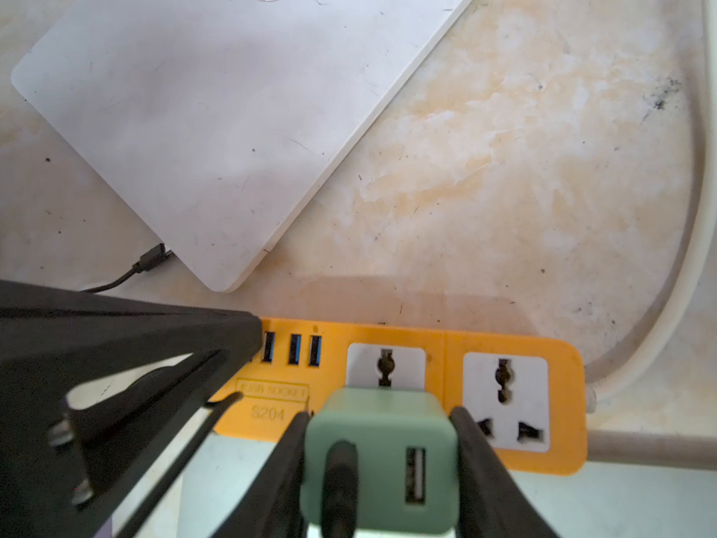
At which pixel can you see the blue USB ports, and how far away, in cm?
(292, 350), 14.0 cm

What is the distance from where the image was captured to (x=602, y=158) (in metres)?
0.16

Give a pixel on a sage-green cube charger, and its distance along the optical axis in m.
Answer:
(382, 447), 0.078 m

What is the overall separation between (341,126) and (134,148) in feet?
0.41

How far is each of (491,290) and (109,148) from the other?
0.24 m

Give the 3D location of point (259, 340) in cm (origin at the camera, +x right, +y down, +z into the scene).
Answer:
(-4.3, 2.9, 13.6)

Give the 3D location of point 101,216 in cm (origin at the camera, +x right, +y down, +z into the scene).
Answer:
(-16.2, -3.1, 20.1)

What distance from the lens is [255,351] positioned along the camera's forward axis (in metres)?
0.14

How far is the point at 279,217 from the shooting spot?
0.545 feet

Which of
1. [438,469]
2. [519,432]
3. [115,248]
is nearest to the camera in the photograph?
[438,469]

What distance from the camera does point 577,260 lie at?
15.1cm

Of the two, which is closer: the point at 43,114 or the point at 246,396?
the point at 246,396

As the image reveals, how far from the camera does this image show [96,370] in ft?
0.28

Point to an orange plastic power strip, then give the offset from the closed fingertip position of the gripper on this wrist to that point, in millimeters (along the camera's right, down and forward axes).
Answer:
(444,340), offset (31, -21, 32)

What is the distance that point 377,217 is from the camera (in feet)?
0.56

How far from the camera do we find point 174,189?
0.589ft

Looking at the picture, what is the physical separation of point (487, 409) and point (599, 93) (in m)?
0.17

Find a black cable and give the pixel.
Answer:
(340, 475)

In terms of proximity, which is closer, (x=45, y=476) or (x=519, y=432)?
(x=45, y=476)

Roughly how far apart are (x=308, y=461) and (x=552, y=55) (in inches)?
8.88

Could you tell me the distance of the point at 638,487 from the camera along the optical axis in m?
0.12
